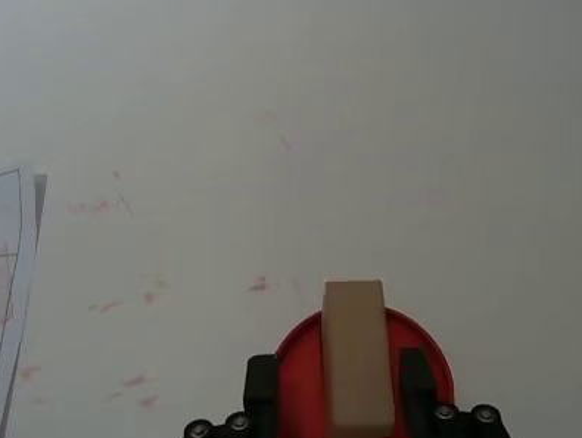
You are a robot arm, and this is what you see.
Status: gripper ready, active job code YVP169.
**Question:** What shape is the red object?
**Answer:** Round, like a disc

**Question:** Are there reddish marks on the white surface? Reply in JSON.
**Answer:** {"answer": "yes"}

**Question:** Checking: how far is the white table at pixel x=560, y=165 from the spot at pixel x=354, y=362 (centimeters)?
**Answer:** 15

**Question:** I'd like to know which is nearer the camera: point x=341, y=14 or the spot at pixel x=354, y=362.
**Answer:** spot at pixel x=354, y=362

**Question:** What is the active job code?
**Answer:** YVP169

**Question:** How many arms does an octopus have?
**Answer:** Eight arms

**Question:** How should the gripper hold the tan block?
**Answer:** Close the jaws evenly on its two long sides and lift it straight up.

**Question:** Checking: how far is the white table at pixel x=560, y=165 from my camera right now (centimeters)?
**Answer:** 26

